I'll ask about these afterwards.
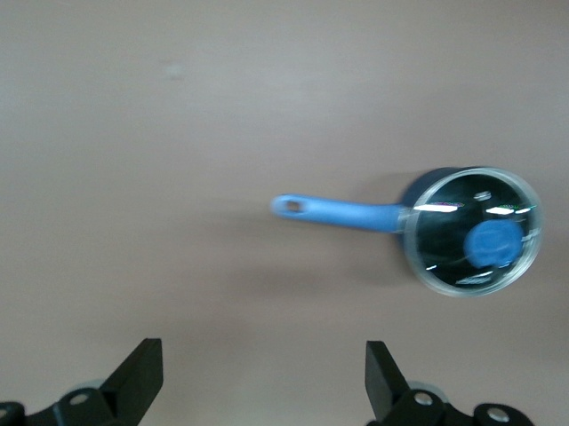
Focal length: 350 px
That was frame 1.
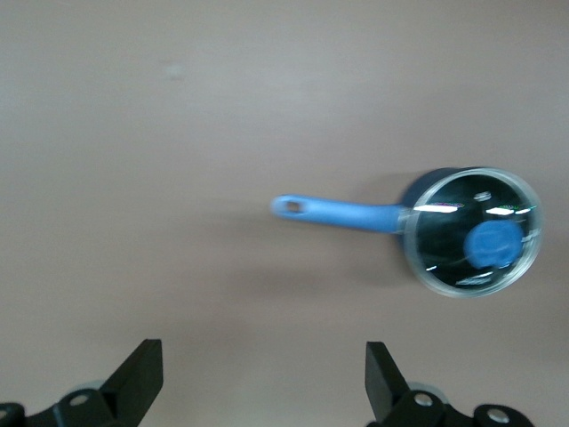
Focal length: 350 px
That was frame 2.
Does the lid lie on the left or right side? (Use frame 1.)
Right

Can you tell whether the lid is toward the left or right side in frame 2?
Right

